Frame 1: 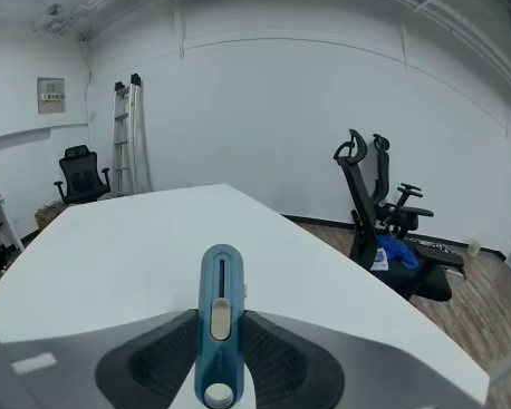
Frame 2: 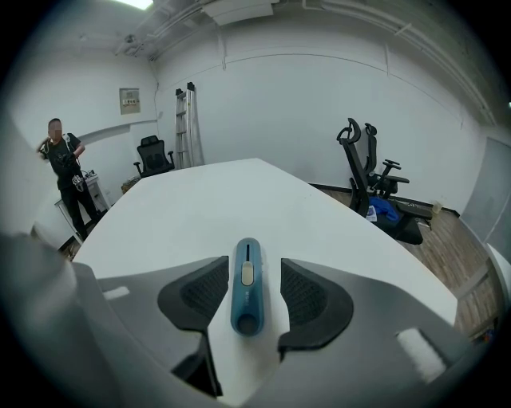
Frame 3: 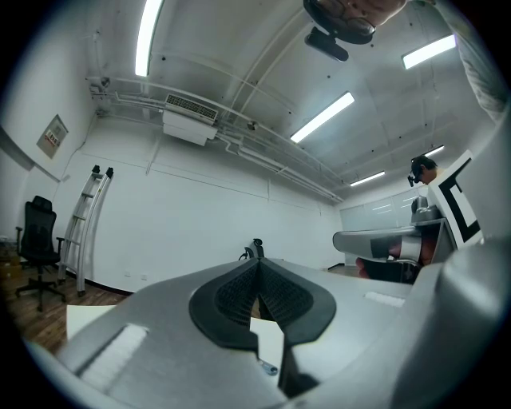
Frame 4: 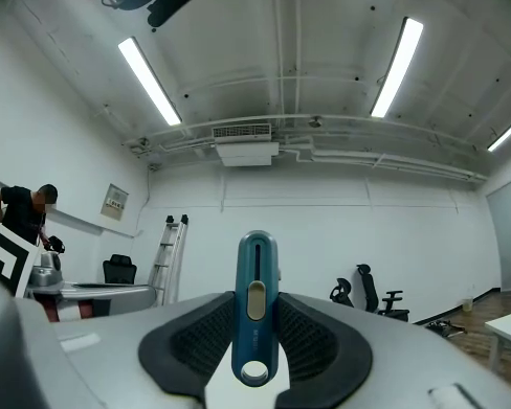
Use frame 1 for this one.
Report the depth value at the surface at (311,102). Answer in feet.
27.6 feet.

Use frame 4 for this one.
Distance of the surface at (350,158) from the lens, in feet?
35.6 feet.

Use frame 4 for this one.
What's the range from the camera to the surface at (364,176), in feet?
40.2 feet.

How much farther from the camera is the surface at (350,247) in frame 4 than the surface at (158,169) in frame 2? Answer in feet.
6.0 feet.

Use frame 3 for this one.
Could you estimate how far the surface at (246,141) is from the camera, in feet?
38.9 feet.

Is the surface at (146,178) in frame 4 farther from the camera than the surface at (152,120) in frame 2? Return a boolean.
True

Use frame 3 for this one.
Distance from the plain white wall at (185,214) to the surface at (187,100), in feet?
27.9 feet.

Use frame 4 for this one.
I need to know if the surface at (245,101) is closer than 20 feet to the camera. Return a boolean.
False

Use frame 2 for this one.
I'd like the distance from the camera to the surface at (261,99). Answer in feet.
23.5 feet.

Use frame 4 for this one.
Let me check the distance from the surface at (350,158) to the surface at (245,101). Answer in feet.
27.4 feet.

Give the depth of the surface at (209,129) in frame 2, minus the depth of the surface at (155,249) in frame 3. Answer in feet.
9.1 feet.

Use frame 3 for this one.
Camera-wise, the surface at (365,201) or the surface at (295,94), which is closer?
The surface at (295,94).

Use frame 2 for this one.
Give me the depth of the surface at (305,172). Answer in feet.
29.6 feet.

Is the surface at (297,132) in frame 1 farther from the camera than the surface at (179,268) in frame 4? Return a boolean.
False

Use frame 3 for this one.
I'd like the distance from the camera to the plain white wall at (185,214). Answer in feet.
27.5 feet.

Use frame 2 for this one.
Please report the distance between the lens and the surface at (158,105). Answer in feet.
29.5 feet.

